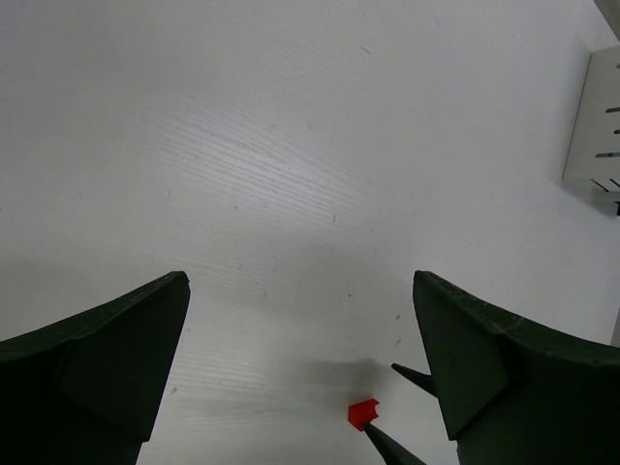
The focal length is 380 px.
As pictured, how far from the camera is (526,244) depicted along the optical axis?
1.635ft

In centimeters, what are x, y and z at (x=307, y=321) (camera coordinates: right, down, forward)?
(-0.5, 7.2, 32.8)

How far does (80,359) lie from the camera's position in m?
0.083

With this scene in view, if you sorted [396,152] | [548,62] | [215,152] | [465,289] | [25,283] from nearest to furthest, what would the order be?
[25,283] → [215,152] → [396,152] → [465,289] → [548,62]

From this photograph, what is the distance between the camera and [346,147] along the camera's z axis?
327 mm

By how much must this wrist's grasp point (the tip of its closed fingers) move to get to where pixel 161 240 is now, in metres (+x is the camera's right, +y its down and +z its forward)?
(-0.097, -0.014, 0.107)

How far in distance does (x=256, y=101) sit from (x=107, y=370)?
0.755ft

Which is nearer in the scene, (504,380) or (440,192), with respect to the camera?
(504,380)

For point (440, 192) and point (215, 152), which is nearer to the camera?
point (215, 152)

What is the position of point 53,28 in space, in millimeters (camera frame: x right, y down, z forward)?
(-146, -118, 212)

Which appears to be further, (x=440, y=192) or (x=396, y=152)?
(x=440, y=192)

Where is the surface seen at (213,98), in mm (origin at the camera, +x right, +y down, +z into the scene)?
(-69, -97, 263)

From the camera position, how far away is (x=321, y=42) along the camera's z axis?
303 millimetres

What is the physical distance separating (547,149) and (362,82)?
1.050 feet

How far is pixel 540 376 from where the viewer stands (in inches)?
2.64

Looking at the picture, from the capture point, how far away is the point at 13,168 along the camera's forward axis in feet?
0.688

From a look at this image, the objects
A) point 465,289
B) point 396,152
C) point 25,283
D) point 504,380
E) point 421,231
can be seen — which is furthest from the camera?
point 465,289

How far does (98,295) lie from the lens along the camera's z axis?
0.240 metres

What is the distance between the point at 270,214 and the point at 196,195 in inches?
2.34

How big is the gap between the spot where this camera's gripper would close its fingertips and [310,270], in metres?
0.174

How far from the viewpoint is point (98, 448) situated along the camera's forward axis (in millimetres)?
89

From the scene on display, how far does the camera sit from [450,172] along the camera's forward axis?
15.85 inches

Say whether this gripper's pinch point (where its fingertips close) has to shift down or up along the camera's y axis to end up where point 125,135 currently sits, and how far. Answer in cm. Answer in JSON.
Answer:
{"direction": "up", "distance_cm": 8.1}

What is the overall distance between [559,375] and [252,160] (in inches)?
9.90

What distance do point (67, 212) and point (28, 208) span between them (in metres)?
0.019

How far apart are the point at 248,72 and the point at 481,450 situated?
0.873 ft

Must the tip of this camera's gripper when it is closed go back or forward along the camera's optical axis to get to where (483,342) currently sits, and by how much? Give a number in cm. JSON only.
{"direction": "back", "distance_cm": 6.0}
